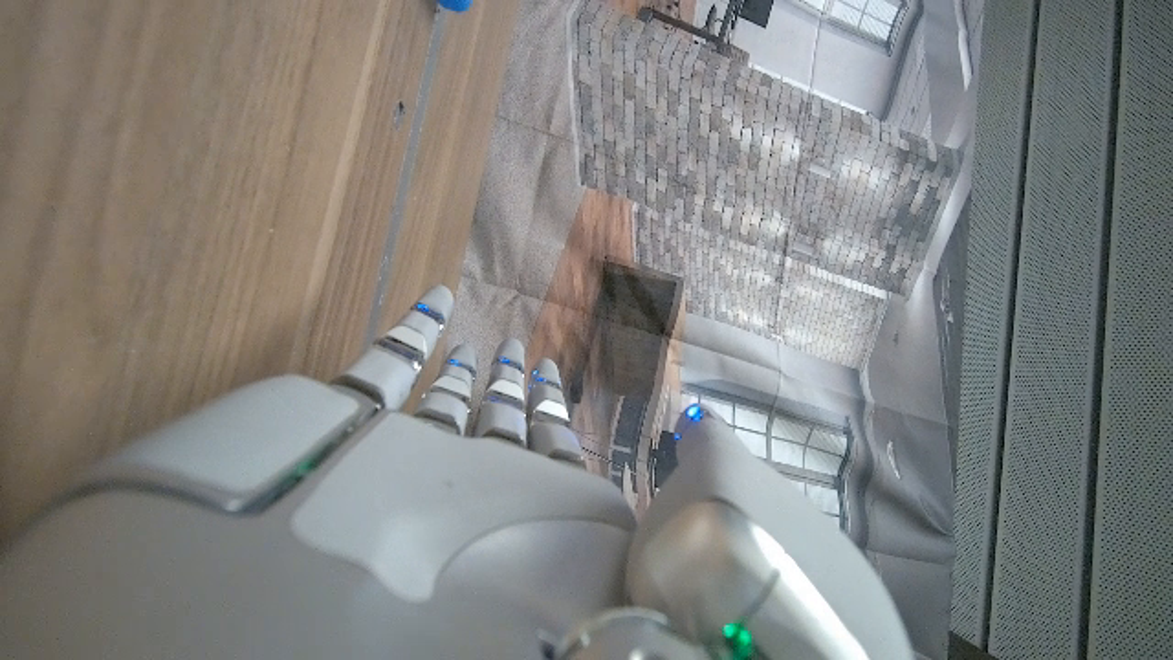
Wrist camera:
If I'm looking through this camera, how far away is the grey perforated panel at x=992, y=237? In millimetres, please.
Maybe 1321 mm.
